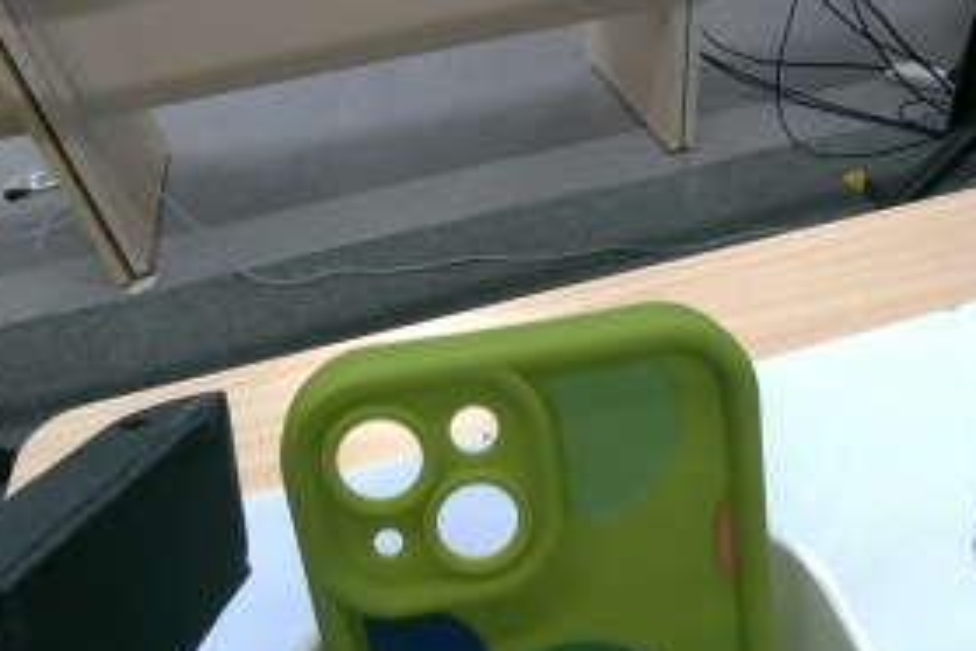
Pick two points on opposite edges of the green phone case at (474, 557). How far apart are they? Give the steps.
Actual size ≈ 7.4 cm
Edges: (309, 569), (766, 538)
Size in pixels = √((766 − 309)² + (569 − 538)²) = 458 px
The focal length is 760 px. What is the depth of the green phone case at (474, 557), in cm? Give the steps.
Distance = focal length × actual size / size in pixels = 760 × 7.4 / 458 = 12.3 cm
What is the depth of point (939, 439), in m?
0.266
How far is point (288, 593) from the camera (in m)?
0.245
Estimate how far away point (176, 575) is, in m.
0.075
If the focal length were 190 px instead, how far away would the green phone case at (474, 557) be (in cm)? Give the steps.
Distance = focal length × actual size / size in pixels = 190 × 7.4 / 458 = 3.1 cm
